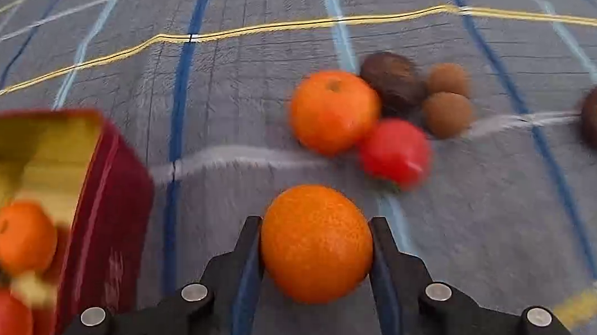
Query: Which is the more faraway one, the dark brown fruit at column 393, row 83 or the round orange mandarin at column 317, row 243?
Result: I'd go with the dark brown fruit.
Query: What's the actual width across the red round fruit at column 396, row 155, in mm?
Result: Around 31 millimetres, I'd say.
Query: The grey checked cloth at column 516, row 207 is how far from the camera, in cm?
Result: That's 15 centimetres.
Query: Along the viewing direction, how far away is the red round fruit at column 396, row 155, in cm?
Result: Close to 14 centimetres.
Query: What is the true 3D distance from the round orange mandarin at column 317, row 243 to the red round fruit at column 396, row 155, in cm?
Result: Close to 6 centimetres.
